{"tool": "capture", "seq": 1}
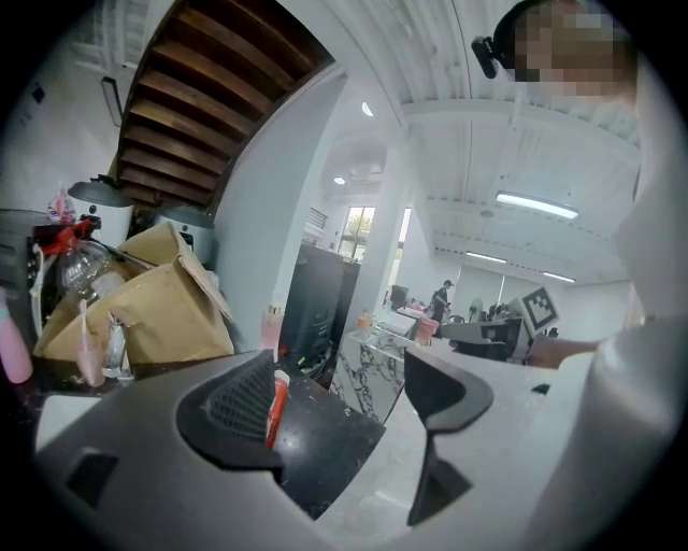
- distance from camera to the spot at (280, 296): 0.83 m
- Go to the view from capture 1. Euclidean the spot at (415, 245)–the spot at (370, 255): 3.78 m
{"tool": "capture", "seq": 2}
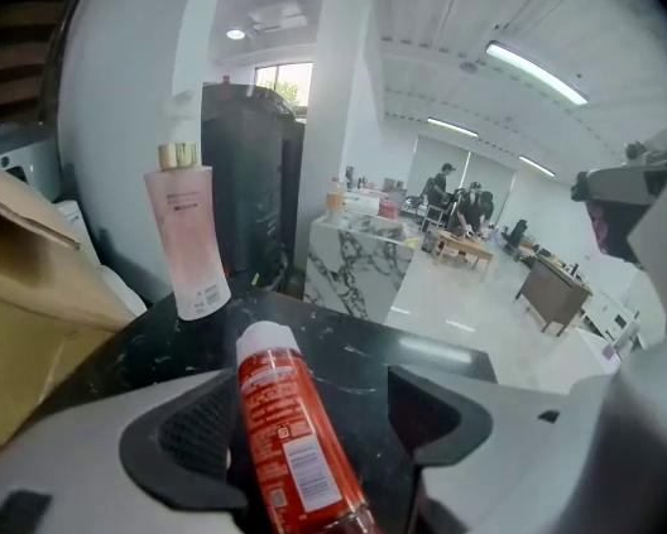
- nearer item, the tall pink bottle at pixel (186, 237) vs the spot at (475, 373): The tall pink bottle at pixel (186, 237)
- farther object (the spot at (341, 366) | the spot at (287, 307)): The spot at (287, 307)
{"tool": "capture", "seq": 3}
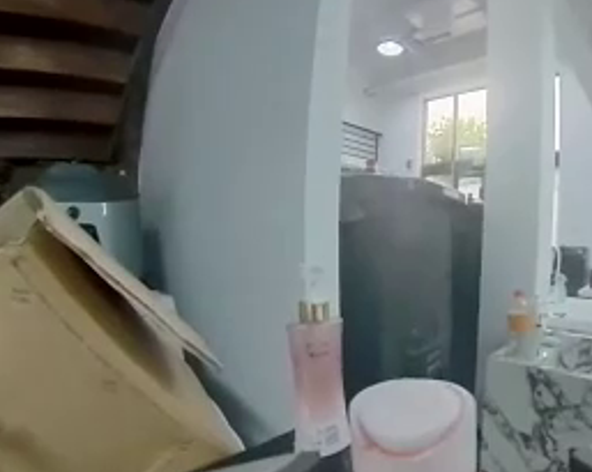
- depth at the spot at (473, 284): 1.35 m
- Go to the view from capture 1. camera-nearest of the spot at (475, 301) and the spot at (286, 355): The spot at (286, 355)
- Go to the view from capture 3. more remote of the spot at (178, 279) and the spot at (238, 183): The spot at (178, 279)
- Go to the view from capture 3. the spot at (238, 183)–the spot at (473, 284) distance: 1.02 m
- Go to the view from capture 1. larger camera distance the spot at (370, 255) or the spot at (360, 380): The spot at (370, 255)
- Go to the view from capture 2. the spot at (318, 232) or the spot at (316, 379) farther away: The spot at (318, 232)
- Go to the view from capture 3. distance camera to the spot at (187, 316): 1.50 m
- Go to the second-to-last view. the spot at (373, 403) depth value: 0.16 m
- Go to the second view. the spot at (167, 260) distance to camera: 0.17 m
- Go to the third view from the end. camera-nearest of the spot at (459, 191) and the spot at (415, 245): The spot at (459, 191)
